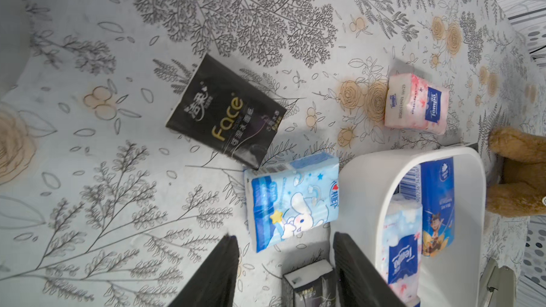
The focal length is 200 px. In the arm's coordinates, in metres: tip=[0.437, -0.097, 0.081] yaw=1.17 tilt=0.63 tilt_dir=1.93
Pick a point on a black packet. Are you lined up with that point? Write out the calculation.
Black packet: pixel (224, 112)
Where the gripper would land if lowered vertically: (250, 206)
Offset right in the image ~ -0.016 m
Offset up in the image ~ 0.058 m
Image right, in the arm's axes = (cos(yaw), sin(yaw)) = (cos(1.17), sin(1.17)) = (0.390, 0.921)
Image up, in the arm's axes = (-sin(yaw), cos(yaw)) = (-0.921, 0.390)
Move = offset right * image right + offset up * image up = -0.016 * (0.390, 0.921) + 0.058 * (-0.921, 0.390) = (-0.060, 0.008) m
New position = tip + move = (0.437, -0.097) + (-0.060, 0.008) = (0.377, -0.089) m
Length of the move = sqrt((-0.060)**2 + 0.008**2) = 0.061 m
Lined up (within 0.02 m)? 0.061 >= 0.02, so no
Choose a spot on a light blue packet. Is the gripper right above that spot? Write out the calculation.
Light blue packet: pixel (289, 199)
Where the gripper would land if lowered vertically: (250, 206)
Offset right in the image ~ 0.027 m
Offset up in the image ~ 0.002 m
Image right, in the arm's axes = (cos(yaw), sin(yaw)) = (cos(1.17), sin(1.17)) = (0.390, 0.921)
Image up, in the arm's axes = (-sin(yaw), cos(yaw)) = (-0.921, 0.390)
Move = offset right * image right + offset up * image up = 0.027 * (0.390, 0.921) + 0.002 * (-0.921, 0.390) = (0.009, 0.026) m
New position = tip + move = (0.437, -0.097) + (0.009, 0.026) = (0.446, -0.071) m
Length of the move = sqrt(0.009**2 + 0.026**2) = 0.028 m
Lined up (within 0.02 m)? 0.028 >= 0.02, so no
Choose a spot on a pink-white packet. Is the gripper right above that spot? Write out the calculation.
Pink-white packet: pixel (414, 106)
Where the gripper would land if lowered vertically: (250, 206)
Offset right in the image ~ 0.169 m
Offset up in the image ~ 0.066 m
Image right, in the arm's axes = (cos(yaw), sin(yaw)) = (cos(1.17), sin(1.17)) = (0.390, 0.921)
Image up, in the arm's axes = (-sin(yaw), cos(yaw)) = (-0.921, 0.390)
Move = offset right * image right + offset up * image up = 0.169 * (0.390, 0.921) + 0.066 * (-0.921, 0.390) = (0.005, 0.181) m
New position = tip + move = (0.437, -0.097) + (0.005, 0.181) = (0.442, 0.084) m
Length of the move = sqrt(0.005**2 + 0.181**2) = 0.181 m
Lined up (within 0.02 m)? 0.181 >= 0.02, so no
